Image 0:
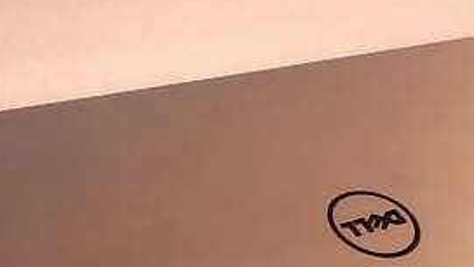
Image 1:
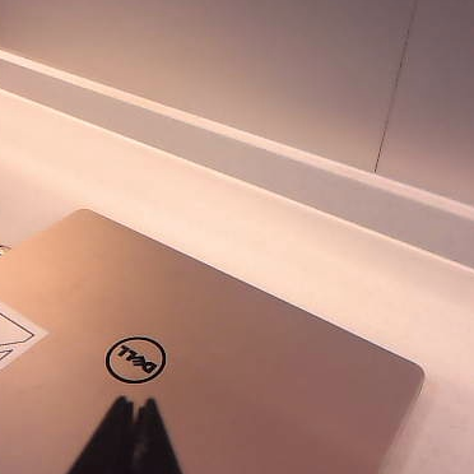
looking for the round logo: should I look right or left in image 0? right
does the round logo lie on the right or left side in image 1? left
